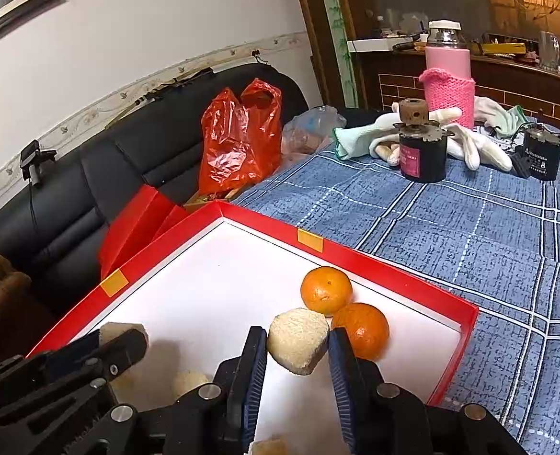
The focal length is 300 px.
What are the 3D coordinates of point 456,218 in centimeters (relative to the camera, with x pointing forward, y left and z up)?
(21.3, -14.6, 1.1)

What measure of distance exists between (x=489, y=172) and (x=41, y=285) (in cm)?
108.4

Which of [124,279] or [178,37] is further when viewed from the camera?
[178,37]

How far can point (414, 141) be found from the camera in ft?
0.829

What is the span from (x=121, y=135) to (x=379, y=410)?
103.3 cm

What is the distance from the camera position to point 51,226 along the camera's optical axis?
27.43 inches

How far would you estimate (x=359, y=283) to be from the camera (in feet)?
0.591

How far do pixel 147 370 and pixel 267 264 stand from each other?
0.113m

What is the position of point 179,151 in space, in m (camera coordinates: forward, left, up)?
(0.962, 0.349, 0.270)

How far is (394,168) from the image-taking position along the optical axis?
0.976 ft

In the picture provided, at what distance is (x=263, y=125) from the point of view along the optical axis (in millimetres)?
689

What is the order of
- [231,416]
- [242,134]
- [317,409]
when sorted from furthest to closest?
1. [242,134]
2. [317,409]
3. [231,416]

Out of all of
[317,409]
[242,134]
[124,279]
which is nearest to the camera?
[317,409]

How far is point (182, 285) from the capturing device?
0.217 meters

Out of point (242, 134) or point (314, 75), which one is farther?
point (314, 75)

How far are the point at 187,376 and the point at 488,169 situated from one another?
33.5 centimetres

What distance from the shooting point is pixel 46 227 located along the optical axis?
0.686 meters

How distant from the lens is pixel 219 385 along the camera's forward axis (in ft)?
0.243

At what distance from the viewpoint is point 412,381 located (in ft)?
0.397

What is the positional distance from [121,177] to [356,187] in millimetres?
819

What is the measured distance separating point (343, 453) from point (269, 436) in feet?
0.121

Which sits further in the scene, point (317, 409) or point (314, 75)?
point (314, 75)

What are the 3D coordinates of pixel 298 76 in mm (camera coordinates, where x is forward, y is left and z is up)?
(1405, -88, 796)
